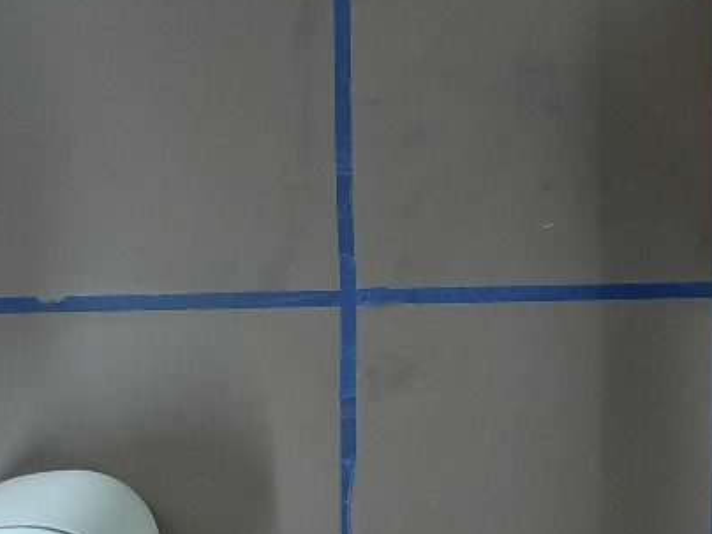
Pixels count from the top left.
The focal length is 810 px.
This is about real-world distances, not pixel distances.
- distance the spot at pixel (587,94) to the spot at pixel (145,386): 322mm.
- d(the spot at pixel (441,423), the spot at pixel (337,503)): 81mm.
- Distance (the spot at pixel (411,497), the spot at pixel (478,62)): 270mm.
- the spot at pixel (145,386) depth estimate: 491mm.
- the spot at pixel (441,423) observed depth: 507mm.
